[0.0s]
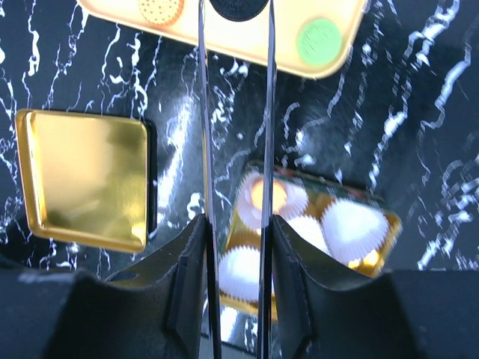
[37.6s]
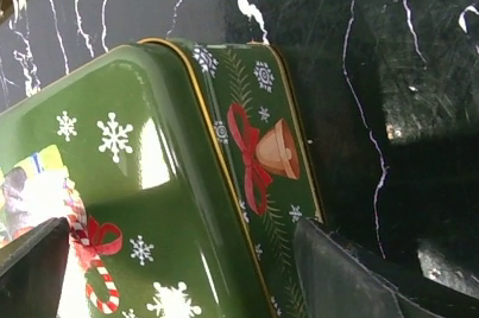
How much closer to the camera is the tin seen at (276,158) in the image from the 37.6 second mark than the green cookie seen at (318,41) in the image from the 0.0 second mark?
14.7 centimeters
